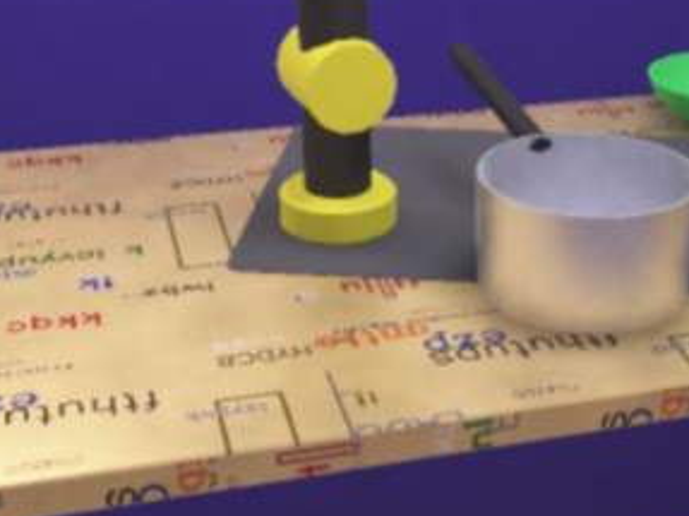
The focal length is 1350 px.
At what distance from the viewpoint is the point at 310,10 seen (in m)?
1.056

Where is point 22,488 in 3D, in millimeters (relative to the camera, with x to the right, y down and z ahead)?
(-193, 139, 837)

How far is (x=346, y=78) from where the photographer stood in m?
1.064

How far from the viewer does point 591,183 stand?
3.611ft

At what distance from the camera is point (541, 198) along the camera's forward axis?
3.624 ft

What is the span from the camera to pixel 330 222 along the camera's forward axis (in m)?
1.109

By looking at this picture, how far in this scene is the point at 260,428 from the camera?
0.882 metres

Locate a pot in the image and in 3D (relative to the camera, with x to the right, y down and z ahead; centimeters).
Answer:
[577,253], at (16.6, -0.3, 95.1)

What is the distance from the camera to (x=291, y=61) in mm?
1095

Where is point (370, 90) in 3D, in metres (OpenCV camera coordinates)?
(0.021, -0.135, 1.076)

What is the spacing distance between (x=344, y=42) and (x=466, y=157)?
0.274 meters

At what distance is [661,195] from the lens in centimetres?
106.6
